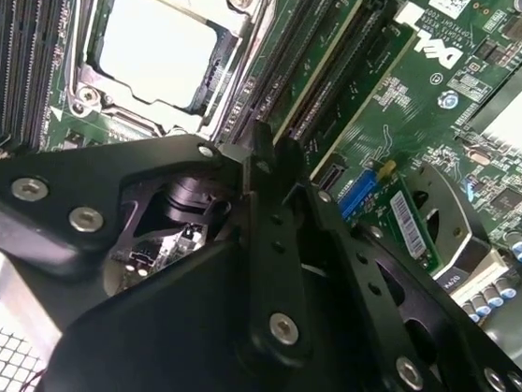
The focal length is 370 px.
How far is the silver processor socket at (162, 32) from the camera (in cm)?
15.2
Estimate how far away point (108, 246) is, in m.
0.07
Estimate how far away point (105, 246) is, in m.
0.07
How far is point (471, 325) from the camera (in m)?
0.09
